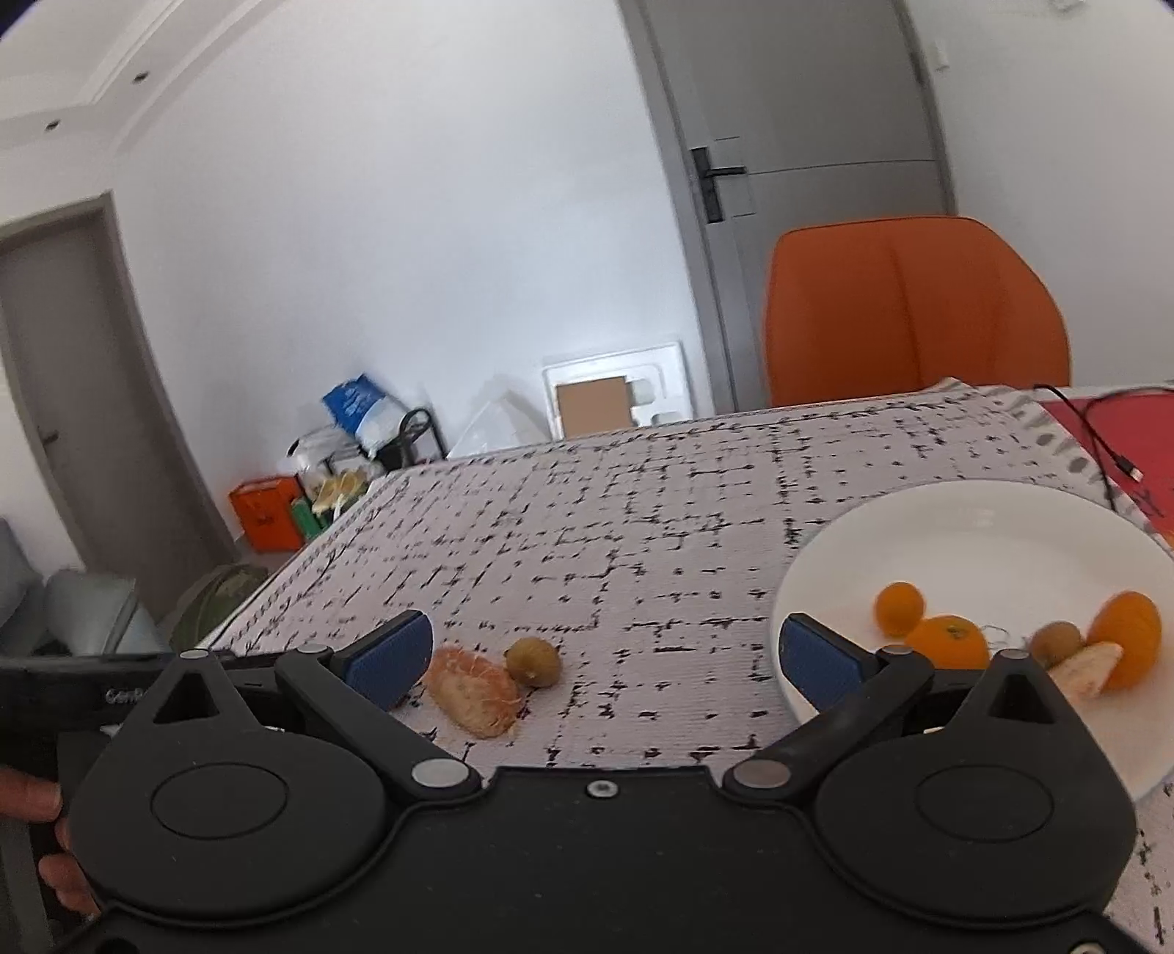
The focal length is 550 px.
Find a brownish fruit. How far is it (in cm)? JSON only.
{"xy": [532, 660], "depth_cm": 25.4}
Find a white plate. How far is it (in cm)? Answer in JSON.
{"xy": [1017, 558], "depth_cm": 22.0}
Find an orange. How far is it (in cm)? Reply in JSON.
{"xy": [952, 641], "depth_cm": 17.0}
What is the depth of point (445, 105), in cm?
143.1
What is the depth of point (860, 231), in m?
0.665
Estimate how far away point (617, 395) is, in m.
1.734
